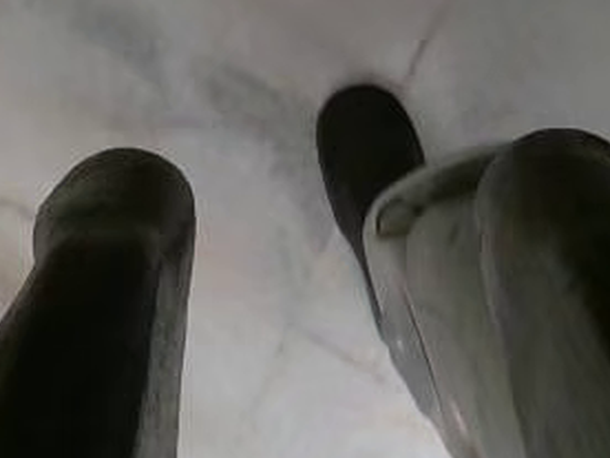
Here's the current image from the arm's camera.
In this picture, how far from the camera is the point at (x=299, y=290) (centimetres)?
~63.0 centimetres.
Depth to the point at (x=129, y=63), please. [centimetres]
~60.1 centimetres.
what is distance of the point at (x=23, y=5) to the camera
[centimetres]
~59.4 centimetres.
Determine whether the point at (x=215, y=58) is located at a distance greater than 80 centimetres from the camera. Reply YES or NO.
NO.
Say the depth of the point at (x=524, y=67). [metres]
~0.604 metres.
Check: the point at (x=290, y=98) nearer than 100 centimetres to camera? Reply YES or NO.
YES.
